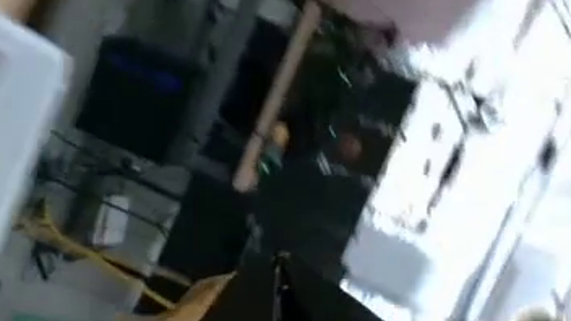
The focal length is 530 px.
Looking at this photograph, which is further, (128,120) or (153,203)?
(153,203)

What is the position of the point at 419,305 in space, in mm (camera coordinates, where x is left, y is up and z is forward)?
(-914, -1012, 3743)

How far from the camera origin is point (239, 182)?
2598 mm

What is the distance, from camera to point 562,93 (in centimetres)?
385.6

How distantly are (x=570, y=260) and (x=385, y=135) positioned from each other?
153.1cm

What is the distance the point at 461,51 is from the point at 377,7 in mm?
747

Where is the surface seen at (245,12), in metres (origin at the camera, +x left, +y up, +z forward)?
(0.206, 0.735, 2.644)

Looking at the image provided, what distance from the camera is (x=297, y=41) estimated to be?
2.64 m

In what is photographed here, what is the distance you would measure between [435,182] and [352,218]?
783 millimetres

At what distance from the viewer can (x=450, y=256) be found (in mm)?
3776

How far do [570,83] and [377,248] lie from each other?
1727 millimetres

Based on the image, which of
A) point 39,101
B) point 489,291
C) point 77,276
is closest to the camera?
point 39,101

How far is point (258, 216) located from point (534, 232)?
2.00m

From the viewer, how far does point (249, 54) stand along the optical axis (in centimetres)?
280.9

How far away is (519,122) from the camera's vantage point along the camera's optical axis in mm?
3852

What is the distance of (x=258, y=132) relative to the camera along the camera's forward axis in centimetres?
259.7

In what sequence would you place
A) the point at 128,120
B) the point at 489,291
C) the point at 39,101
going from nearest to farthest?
the point at 39,101
the point at 128,120
the point at 489,291

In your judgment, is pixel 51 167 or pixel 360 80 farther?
pixel 360 80

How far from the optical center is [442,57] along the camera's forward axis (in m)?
3.70

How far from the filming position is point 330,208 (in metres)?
3.20

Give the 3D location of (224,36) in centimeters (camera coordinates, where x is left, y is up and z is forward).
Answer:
(30.9, 61.1, 261.6)

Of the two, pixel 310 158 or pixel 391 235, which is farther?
pixel 391 235

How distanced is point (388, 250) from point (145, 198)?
1.75m
